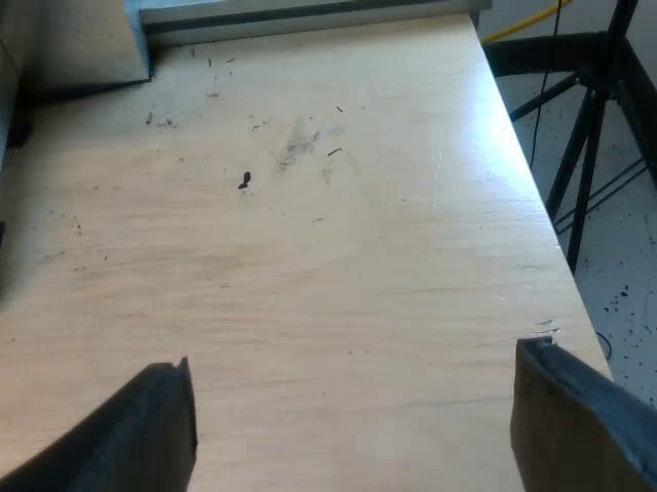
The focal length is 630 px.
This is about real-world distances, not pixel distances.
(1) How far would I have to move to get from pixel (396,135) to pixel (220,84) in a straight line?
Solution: Roughly 124mm.
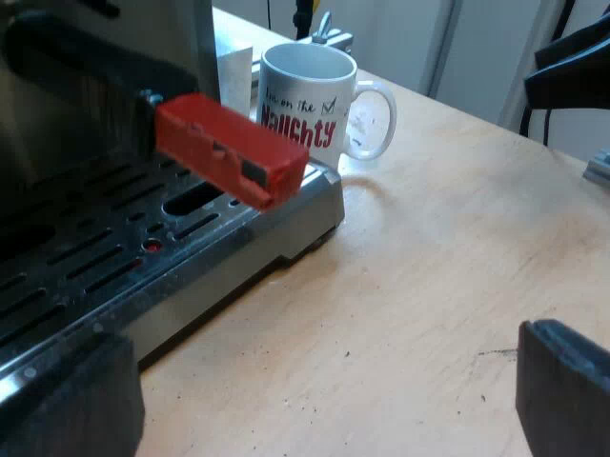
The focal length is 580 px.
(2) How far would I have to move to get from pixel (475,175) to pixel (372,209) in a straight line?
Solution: Roughly 133mm.
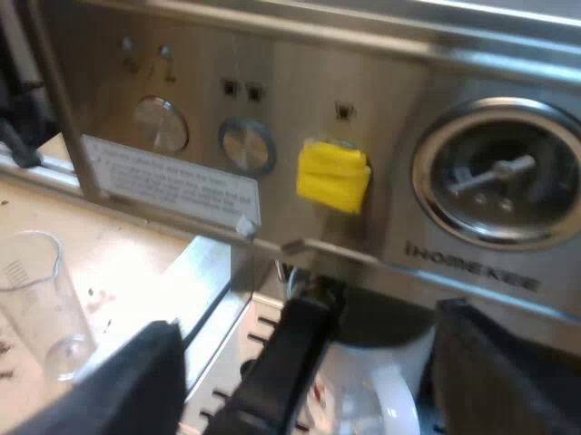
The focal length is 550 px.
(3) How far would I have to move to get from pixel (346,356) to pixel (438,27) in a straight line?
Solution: Roughly 172mm.
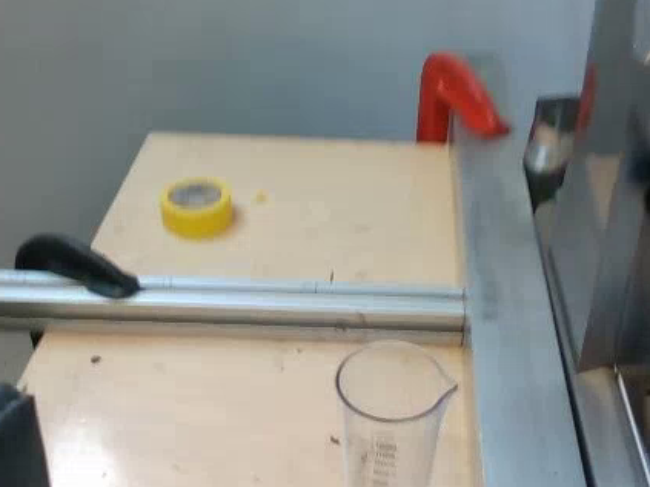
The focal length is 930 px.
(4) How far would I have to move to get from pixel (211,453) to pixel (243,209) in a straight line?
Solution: Roughly 262mm.
